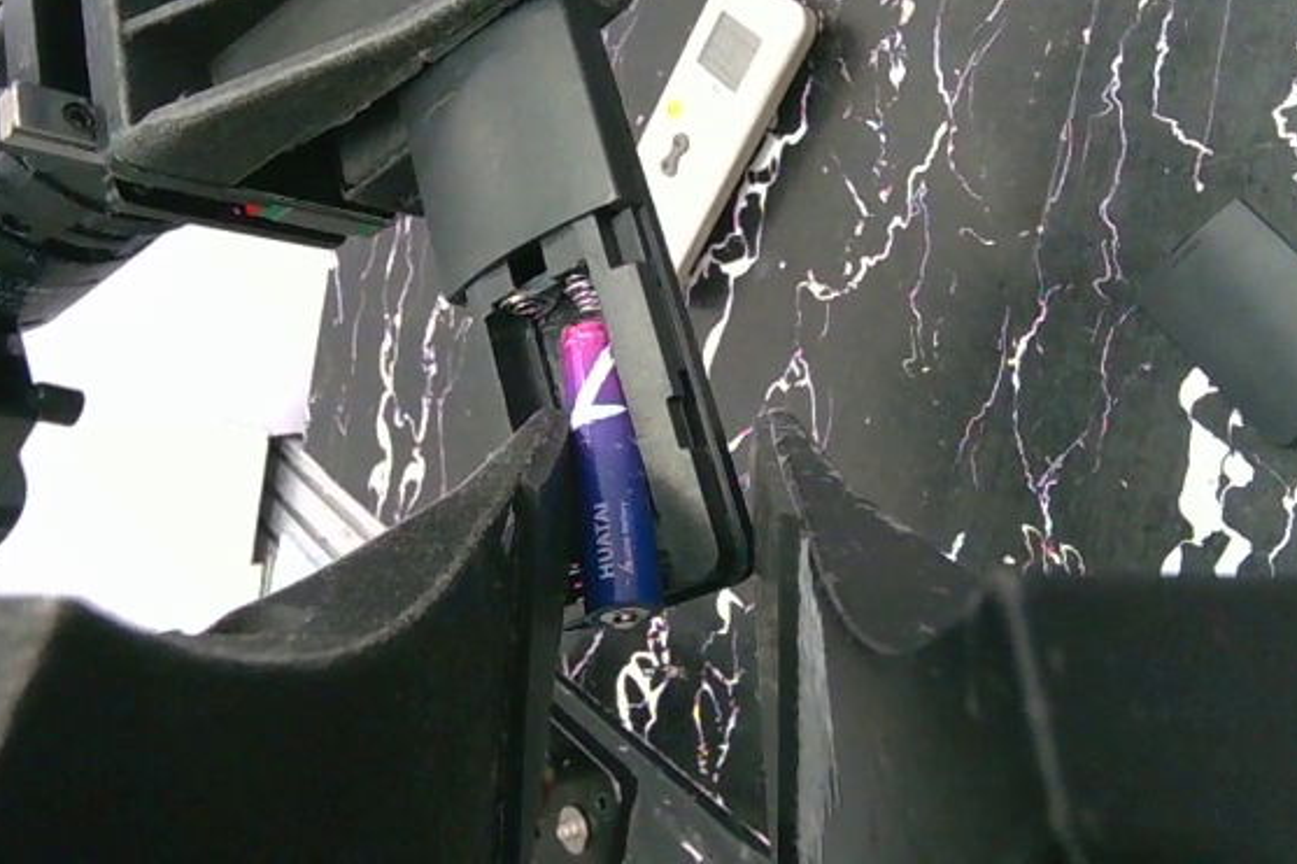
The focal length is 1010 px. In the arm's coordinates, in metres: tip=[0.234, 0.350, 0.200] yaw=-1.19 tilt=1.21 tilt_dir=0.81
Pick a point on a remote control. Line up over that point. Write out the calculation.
Remote control: pixel (750, 38)
Going straight down, the gripper lands at: (1184, 441)
Gap right in the image ≈ -0.134 m
Gap up in the image ≈ 0.150 m
Image right, in the arm's axes = (cos(yaw), sin(yaw)) = (cos(-1.19), sin(-1.19)) = (0.372, -0.928)
Image up, in the arm's axes = (-sin(yaw), cos(yaw)) = (0.928, 0.372)
Move = gap right × image right + gap up × image up = -0.134 × (0.372, -0.928) + 0.150 × (0.928, 0.372) = (0.089, 0.180) m
New position = tip + move = (0.234, 0.350) + (0.089, 0.180) = (0.323, 0.530) m
Distance to move = √(0.089² + 0.180²) = 0.201 m
Lined up before moving (within 0.02 m)? 0.201 ≥ 0.02, so no
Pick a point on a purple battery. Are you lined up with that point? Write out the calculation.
Purple battery: pixel (620, 515)
Going straight down, the gripper lands at: (1184, 441)
Gap right in the image ≈ 0.009 m (measured parallel to the ground, though from here the point appears left of the landing spot)
Gap up in the image ≈ -0.011 m
Image right, in the arm's axes = (cos(yaw), sin(yaw)) = (cos(-1.19), sin(-1.19)) = (0.372, -0.928)
Image up, in the arm's axes = (-sin(yaw), cos(yaw)) = (0.928, 0.372)
Move = gap right × image right + gap up × image up = 0.009 × (0.372, -0.928) + (-0.011) × (0.928, 0.372) = (-0.007, -0.012) m
New position = tip + move = (0.234, 0.350) + (-0.007, -0.012) = (0.227, 0.338) m
Distance to move = √((-0.007)² + (-0.012)²) = 0.014 m
Lined up (within 0.02 m)? 0.014 < 0.02, so yes
